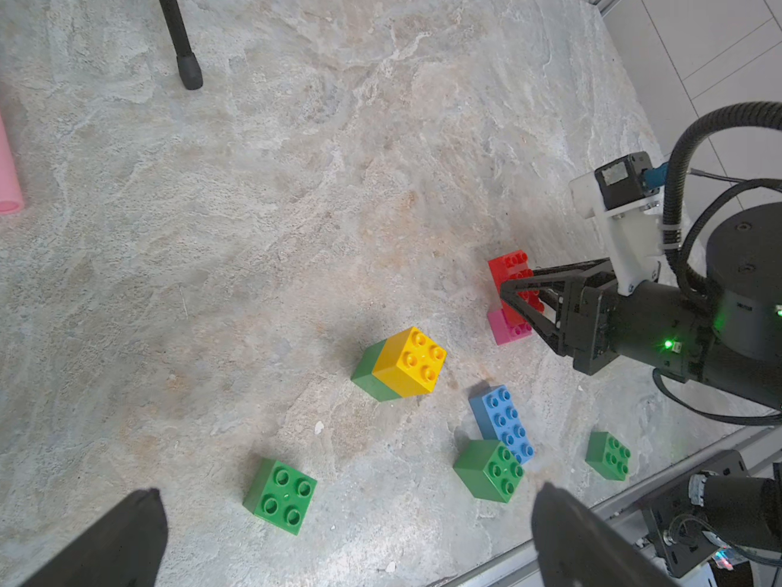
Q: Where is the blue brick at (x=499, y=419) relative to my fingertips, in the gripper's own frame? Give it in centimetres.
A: 12.9 to the right, then 16.8 down, then 19.1 forward
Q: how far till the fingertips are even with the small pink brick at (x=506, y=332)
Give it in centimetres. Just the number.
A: 26.4
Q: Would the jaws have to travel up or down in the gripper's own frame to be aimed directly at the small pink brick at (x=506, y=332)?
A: down
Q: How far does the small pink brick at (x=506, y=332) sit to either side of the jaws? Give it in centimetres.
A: 15.5 to the right
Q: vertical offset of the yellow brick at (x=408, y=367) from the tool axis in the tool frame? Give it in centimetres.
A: 8.0 down
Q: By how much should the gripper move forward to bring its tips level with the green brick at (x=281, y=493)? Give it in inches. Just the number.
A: 3.9
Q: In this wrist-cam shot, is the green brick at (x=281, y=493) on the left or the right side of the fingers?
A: left
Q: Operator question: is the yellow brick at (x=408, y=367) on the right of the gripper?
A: Yes
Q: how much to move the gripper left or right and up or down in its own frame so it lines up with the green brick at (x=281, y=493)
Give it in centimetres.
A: 4.2 to the left, then 13.2 down
